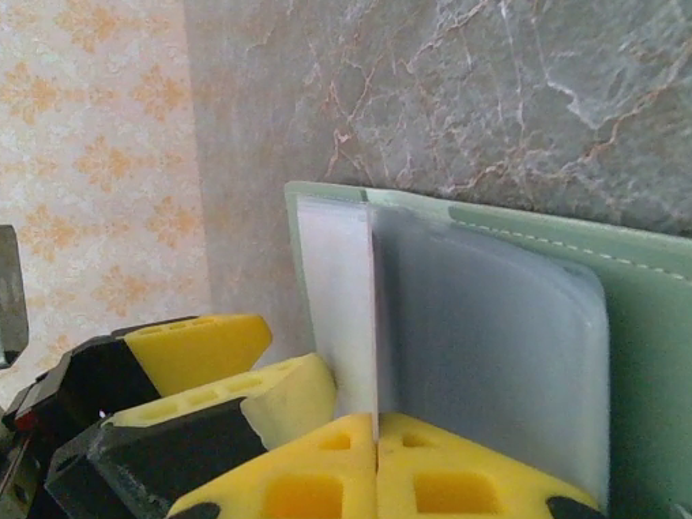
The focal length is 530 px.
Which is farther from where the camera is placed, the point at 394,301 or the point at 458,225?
the point at 394,301

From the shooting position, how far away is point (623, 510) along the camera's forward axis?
0.073m

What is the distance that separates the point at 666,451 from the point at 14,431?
0.658ft

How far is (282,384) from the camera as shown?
0.497ft

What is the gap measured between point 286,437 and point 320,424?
0.016 metres

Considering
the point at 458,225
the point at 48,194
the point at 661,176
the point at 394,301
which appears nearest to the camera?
the point at 661,176

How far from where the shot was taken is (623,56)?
65mm

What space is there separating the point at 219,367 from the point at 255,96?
135 millimetres

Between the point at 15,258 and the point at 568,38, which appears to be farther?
the point at 15,258

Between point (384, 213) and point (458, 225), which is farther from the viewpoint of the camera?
point (384, 213)

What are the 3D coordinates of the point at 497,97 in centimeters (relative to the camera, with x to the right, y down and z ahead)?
(2.7, -2.8, 9.0)

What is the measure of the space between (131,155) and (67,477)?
511 mm

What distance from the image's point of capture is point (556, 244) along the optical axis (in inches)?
3.12

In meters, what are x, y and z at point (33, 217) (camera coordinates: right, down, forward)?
(-0.323, -0.044, 0.565)

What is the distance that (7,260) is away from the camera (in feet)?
0.568

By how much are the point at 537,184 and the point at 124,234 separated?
58.5 centimetres

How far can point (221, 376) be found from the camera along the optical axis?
25.4cm

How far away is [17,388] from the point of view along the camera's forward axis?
595 millimetres

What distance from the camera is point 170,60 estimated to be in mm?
576

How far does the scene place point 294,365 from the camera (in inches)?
6.36

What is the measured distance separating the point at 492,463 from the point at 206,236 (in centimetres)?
53.5

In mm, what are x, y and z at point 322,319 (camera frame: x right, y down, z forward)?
(-7, 19, 173)

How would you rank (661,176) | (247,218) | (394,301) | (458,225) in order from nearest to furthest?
(661,176)
(458,225)
(394,301)
(247,218)
